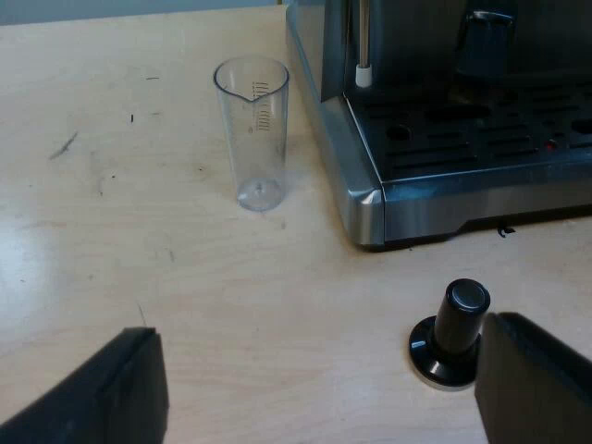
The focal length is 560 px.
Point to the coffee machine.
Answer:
(445, 176)

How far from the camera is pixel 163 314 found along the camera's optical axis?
384 millimetres

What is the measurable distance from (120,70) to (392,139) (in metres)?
0.313

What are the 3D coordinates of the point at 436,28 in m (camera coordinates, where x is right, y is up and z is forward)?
(0.101, 0.158, 0.429)

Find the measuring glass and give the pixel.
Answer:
(251,134)

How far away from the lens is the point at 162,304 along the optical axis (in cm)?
39.0

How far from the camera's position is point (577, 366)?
3.56 inches

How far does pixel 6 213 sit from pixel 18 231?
25 mm

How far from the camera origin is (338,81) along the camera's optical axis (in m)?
0.461

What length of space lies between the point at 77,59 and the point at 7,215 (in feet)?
0.744

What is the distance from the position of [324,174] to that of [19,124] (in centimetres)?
28.5

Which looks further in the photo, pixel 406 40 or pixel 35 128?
pixel 35 128

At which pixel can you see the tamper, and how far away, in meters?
[451,334], 0.330 meters

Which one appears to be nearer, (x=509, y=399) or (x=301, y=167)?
(x=509, y=399)

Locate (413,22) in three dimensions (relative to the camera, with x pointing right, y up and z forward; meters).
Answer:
(0.082, 0.160, 0.422)

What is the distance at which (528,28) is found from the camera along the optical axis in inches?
17.88

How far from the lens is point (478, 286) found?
0.319 metres

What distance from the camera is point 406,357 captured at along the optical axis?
366 millimetres

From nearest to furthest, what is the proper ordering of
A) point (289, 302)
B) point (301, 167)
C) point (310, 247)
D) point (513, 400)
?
point (513, 400)
point (289, 302)
point (310, 247)
point (301, 167)

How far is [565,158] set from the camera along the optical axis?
417 millimetres
